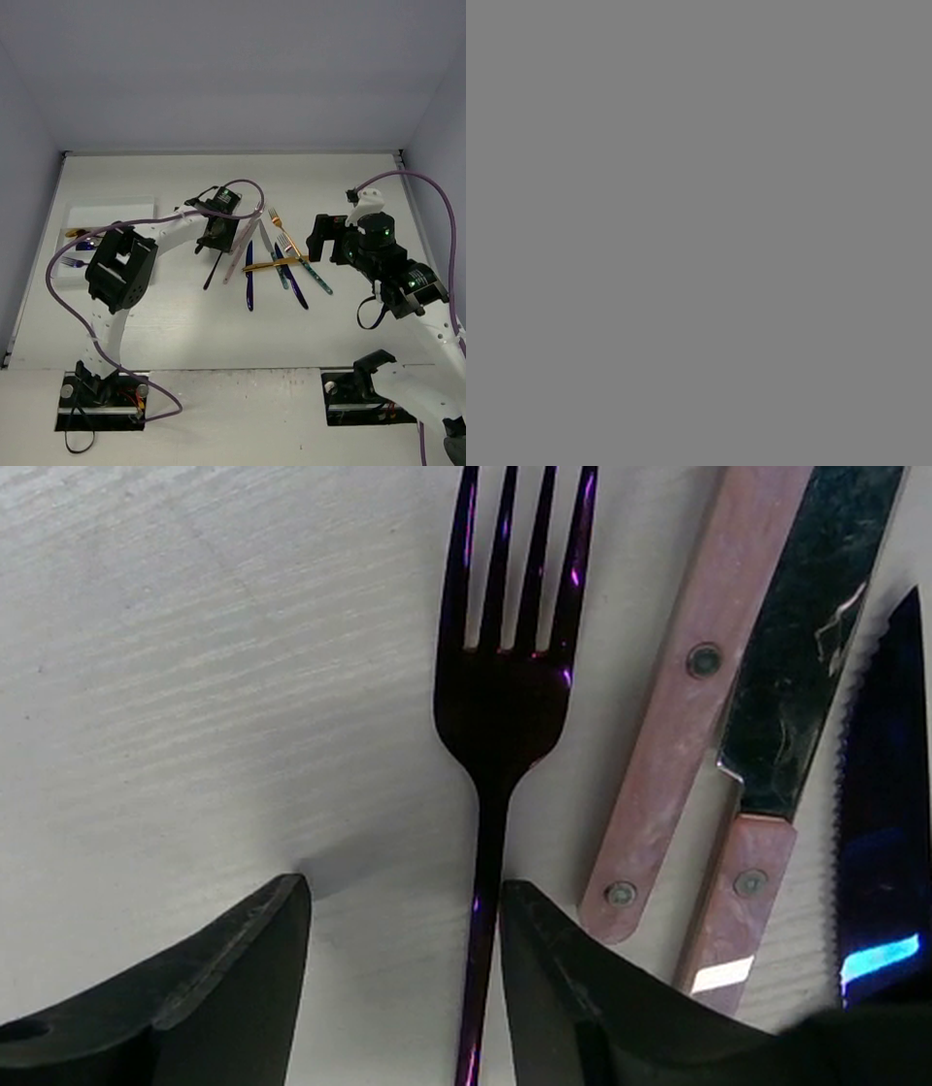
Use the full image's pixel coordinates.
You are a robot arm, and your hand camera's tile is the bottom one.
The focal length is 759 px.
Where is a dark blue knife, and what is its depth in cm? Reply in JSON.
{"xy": [889, 816], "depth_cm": 13.7}
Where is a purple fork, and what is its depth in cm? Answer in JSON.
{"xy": [512, 700], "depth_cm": 12.9}
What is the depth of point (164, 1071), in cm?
7.3
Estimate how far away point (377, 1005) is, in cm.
16.1
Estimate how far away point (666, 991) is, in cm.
8.9
